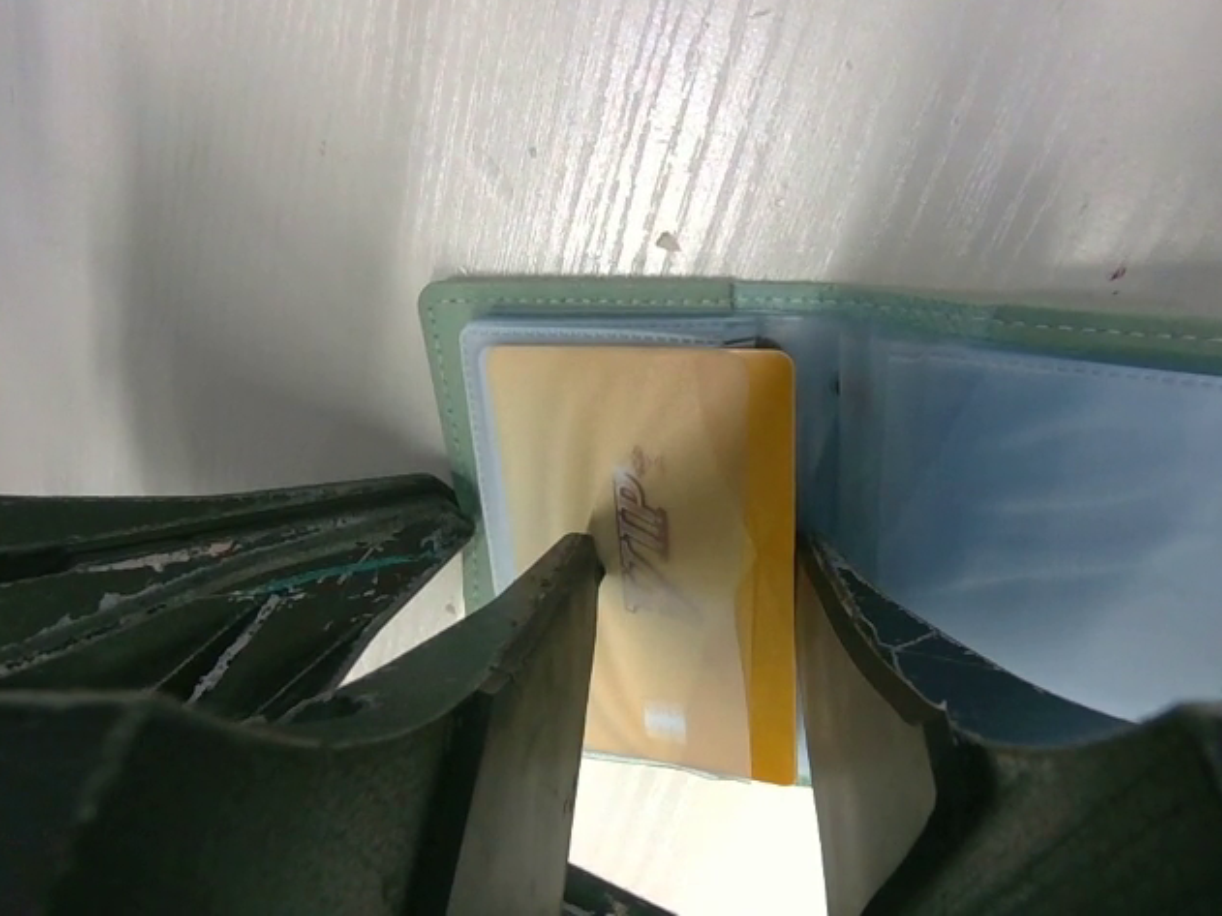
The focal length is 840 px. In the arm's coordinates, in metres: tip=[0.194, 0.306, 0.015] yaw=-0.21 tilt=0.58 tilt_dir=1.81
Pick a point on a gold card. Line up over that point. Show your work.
Gold card: pixel (643, 432)
Spot straight below the gripper: (689, 548)
Offset right in the picture ~ -0.008 m
Offset up in the picture ~ 0.022 m
Picture right, in the arm's axes = (cos(yaw), sin(yaw)) = (cos(-0.21), sin(-0.21)) = (0.978, -0.208)
Picture up, in the arm's axes = (-sin(yaw), cos(yaw)) = (0.208, 0.978)
Move = offset right * picture right + offset up * picture up = -0.008 * (0.978, -0.208) + 0.022 * (0.208, 0.978) = (-0.003, 0.023) m
Target = tip + move = (0.194, 0.306) + (-0.003, 0.023) = (0.191, 0.329) m
Distance to move = sqrt((-0.003)**2 + 0.023**2) = 0.023 m
Lined up to begin with (within 0.02 m)? 0.023 >= 0.02, so no
